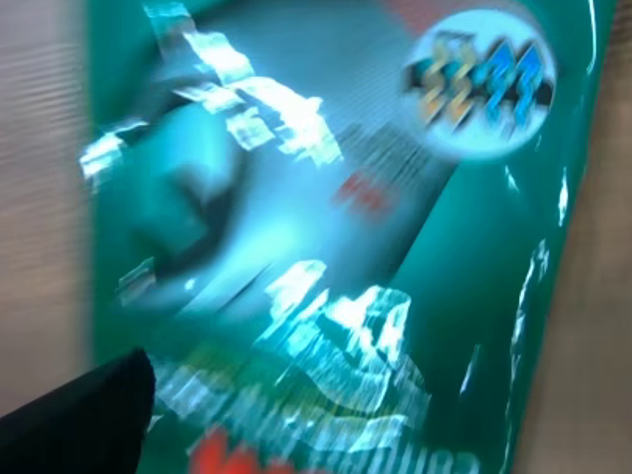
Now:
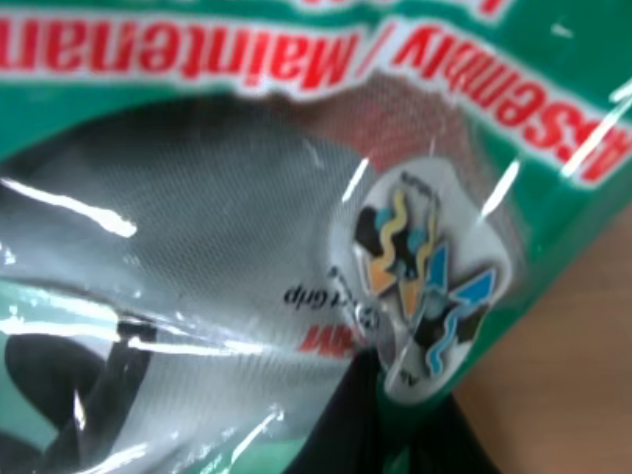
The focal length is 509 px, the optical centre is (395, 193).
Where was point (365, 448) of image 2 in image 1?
on the gripper
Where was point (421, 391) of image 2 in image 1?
on the gripper
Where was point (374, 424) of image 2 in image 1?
on the gripper
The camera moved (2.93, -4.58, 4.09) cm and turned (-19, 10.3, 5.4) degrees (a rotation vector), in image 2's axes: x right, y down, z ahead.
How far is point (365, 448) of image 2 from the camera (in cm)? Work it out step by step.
Same point in image 1: it moves with the camera, so can't triangulate
Depth ≈ 6.4 cm
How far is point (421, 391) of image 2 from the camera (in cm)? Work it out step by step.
Same point in image 1: it moves with the camera, so can't triangulate
Depth ≈ 7.6 cm
